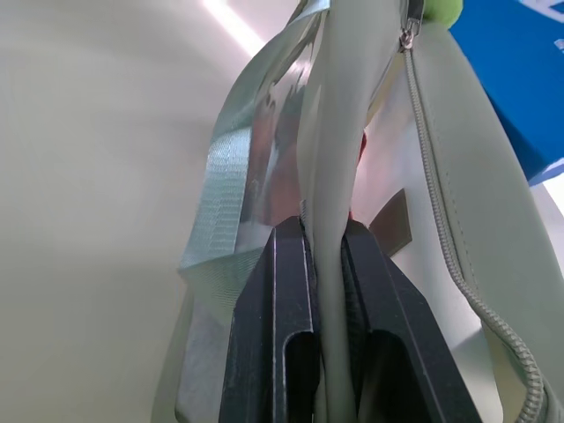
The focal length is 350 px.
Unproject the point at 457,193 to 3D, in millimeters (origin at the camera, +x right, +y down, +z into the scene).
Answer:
(52, -5, 101)

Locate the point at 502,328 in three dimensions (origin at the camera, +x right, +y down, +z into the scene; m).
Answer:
(0.048, 0.025, 0.074)

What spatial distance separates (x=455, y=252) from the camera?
0.298ft

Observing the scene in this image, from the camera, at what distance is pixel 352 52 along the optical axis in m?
0.091

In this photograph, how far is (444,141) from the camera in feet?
0.369

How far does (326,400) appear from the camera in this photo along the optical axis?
0.200 feet

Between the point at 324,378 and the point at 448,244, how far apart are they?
0.052 metres

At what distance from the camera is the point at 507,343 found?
0.239 feet

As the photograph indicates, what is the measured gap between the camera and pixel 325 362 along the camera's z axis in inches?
2.46

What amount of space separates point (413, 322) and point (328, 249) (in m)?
0.021

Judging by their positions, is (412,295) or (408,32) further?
(408,32)

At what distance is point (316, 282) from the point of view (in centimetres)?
6.8

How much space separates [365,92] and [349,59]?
0.010 meters

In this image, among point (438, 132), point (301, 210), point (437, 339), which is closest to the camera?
point (437, 339)

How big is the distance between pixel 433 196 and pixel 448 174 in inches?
0.43

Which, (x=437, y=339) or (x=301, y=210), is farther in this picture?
(x=301, y=210)

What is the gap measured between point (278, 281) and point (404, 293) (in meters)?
0.023

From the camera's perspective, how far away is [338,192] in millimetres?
75

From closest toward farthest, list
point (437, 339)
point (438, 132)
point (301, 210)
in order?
point (437, 339) < point (301, 210) < point (438, 132)

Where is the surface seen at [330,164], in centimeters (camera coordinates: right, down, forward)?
(1.2, -1.0, 7.7)

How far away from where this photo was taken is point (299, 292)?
0.062 m
